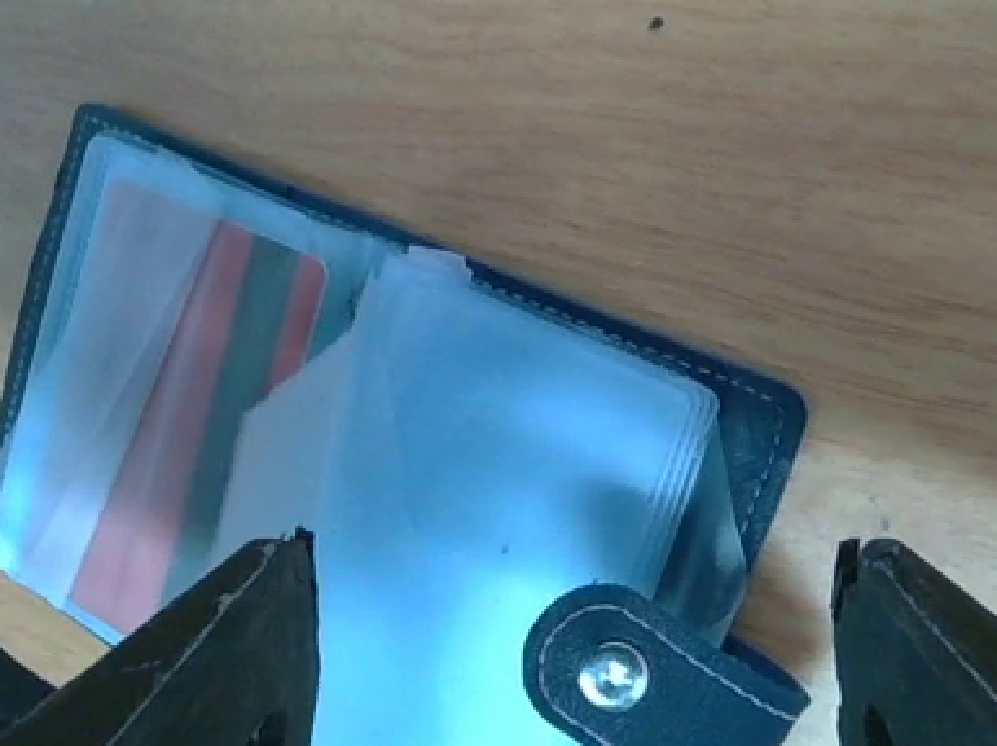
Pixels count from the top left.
Measured along the approach axis, the fingertips are short of the credit cards at (190, 397) by 0.086 m.
From the fingertips, the distance to the card holder at (498, 503) comes to 0.070 m.
The side-to-side move that centers the gripper on the credit cards at (190, 397) is 0.072 m left.
